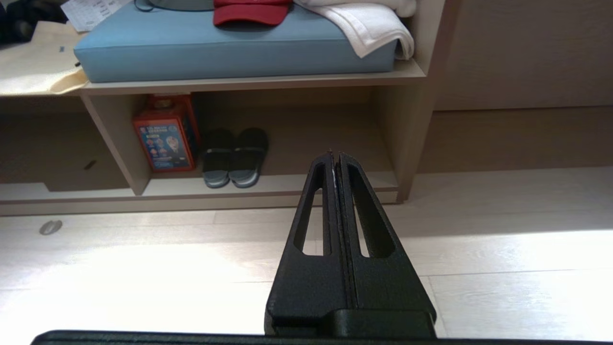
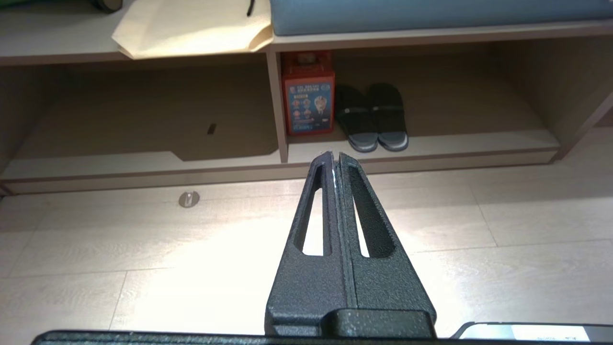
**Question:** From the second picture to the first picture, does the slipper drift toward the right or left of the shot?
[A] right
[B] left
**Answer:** B

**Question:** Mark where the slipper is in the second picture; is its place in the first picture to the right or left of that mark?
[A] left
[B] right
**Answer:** A

